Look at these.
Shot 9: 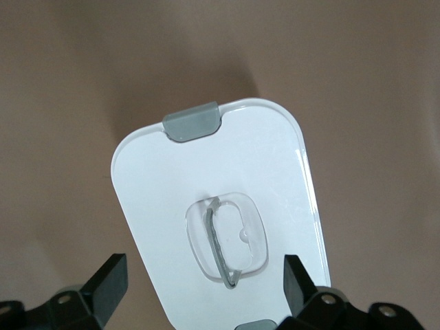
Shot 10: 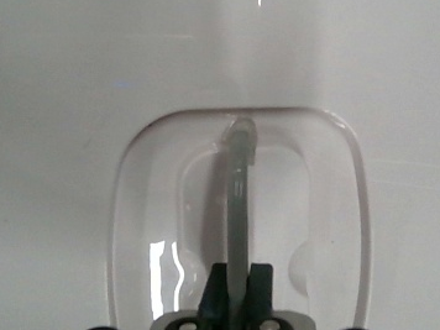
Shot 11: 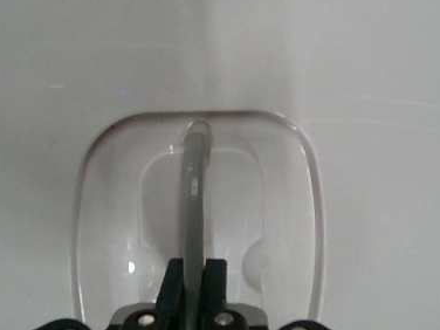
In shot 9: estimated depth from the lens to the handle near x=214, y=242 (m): 0.329
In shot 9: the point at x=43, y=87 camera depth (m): 0.438
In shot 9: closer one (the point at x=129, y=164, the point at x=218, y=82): point at x=129, y=164
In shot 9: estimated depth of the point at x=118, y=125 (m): 0.454
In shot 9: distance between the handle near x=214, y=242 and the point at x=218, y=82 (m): 0.255
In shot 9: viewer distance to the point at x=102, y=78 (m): 0.434
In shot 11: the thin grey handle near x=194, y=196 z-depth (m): 0.184
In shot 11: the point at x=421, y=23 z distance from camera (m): 0.189
